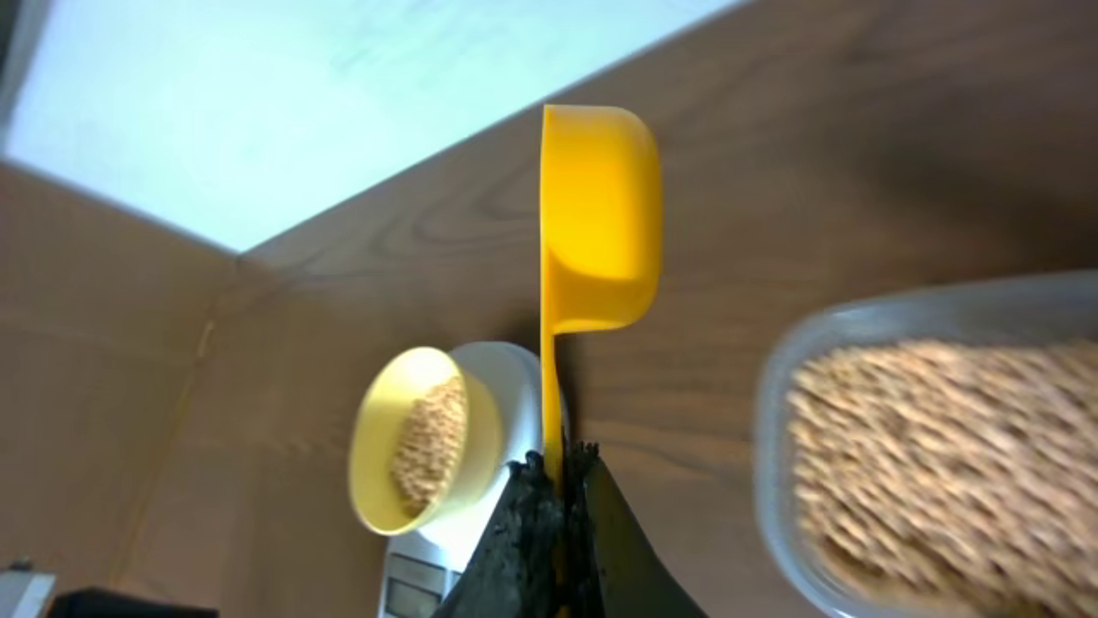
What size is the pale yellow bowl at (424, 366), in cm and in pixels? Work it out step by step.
Physical span ≈ 11.8 cm
Opposite edges: (424, 347), (424, 524)
Span in the image = 524 - 347 = 177 px
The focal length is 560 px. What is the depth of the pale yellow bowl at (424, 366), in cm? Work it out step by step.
Depth = focal length × physical span / span in the image = 560 × 11.8 / 177 = 37.3 cm
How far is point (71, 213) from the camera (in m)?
0.867
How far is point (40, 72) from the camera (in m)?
0.632
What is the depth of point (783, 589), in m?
0.260
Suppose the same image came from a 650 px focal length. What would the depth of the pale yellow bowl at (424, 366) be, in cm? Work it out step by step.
Depth = focal length × physical span / span in the image = 650 × 11.8 / 177 = 43.3 cm
